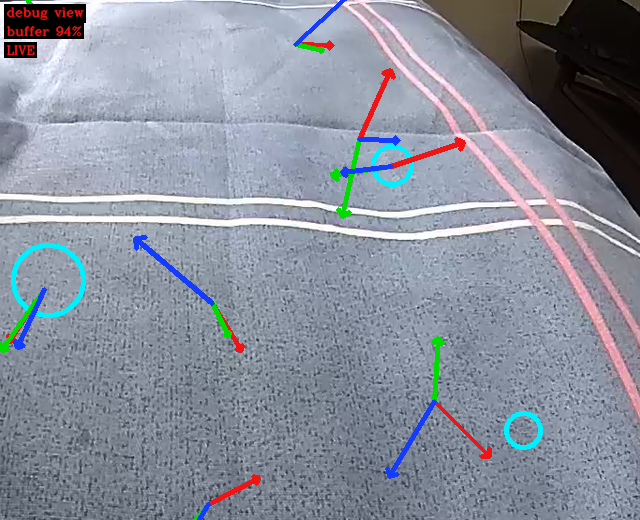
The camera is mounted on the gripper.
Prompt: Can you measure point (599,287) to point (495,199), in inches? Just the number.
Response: 2.2

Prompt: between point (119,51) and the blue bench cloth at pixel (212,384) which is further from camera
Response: point (119,51)

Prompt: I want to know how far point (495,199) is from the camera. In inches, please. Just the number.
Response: 8.9

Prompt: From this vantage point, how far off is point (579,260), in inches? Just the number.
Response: 7.8

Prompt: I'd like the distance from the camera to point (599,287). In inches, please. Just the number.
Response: 7.5

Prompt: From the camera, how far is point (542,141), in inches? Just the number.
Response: 10.7

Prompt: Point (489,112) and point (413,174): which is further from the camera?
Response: point (489,112)

